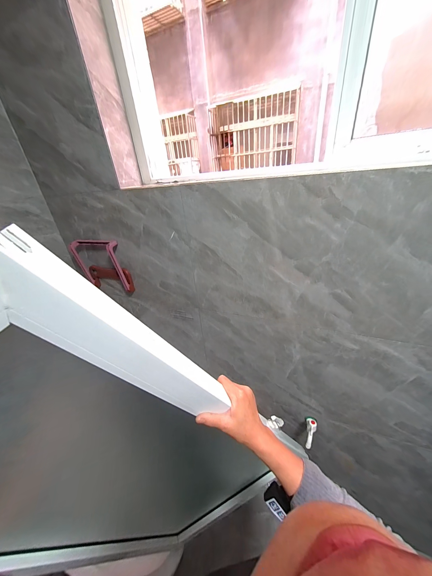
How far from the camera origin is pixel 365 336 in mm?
588

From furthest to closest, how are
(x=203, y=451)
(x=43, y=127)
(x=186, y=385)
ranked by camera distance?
(x=203, y=451)
(x=43, y=127)
(x=186, y=385)

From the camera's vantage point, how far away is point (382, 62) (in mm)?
467

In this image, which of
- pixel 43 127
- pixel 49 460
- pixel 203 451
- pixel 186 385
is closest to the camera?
pixel 186 385

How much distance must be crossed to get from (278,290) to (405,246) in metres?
0.292

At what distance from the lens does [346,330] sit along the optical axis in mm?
601

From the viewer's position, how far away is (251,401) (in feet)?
1.290

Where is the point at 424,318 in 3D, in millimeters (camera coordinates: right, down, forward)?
(508, 73, 520)

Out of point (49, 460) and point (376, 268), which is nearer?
point (376, 268)

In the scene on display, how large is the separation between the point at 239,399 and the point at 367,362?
47.1cm

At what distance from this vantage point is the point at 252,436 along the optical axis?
364 mm

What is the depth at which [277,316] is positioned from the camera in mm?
660

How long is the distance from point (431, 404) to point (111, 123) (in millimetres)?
1228

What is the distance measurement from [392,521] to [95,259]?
5.470 ft

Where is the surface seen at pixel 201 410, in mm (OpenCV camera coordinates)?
(-23, 200, 348)

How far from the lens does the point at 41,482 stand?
1.806ft

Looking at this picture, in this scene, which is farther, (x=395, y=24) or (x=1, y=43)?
(x=1, y=43)

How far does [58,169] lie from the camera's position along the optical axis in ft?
2.377

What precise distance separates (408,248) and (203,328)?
2.045 ft

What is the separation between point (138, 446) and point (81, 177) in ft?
3.348

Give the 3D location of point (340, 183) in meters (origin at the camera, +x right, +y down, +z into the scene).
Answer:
(0.257, -0.217, 0.444)

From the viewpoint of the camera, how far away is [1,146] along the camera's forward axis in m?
0.704

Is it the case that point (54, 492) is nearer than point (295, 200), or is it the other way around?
point (295, 200)
